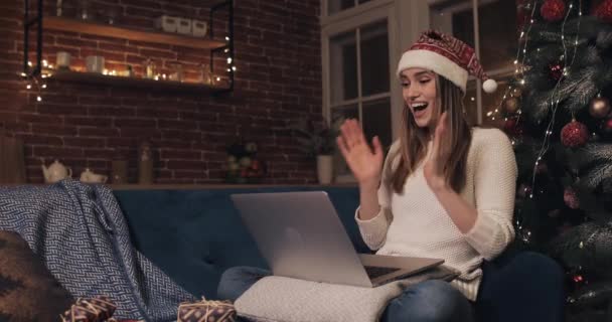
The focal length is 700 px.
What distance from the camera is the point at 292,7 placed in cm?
534

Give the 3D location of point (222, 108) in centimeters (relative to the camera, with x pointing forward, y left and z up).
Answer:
(497, 59, 37)

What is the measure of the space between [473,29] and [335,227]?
3.09 m

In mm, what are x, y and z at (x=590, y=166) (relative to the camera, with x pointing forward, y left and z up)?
(2432, -981, -19)

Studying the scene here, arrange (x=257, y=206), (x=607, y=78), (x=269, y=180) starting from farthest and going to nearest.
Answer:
1. (x=269, y=180)
2. (x=607, y=78)
3. (x=257, y=206)

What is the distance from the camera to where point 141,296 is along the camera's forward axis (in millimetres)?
2111

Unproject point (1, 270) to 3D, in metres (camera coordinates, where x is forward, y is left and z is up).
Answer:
(1.83, 0.79, -0.28)

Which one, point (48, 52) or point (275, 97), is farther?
point (275, 97)

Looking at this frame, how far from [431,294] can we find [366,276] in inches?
5.8

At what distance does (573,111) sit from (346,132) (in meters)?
1.01

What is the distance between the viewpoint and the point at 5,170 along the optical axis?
12.9 ft

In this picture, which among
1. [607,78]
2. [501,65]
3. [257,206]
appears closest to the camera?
[257,206]

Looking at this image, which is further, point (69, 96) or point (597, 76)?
point (69, 96)

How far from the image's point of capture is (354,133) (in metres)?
1.87

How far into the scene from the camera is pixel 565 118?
8.50 feet

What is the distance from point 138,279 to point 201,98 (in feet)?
9.32

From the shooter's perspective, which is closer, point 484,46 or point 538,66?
point 538,66

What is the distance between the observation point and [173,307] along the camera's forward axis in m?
2.15

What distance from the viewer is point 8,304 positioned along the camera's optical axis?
1.78 metres

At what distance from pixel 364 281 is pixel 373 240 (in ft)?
1.77

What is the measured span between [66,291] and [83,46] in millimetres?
2774

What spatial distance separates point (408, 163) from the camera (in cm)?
207

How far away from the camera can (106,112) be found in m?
4.48
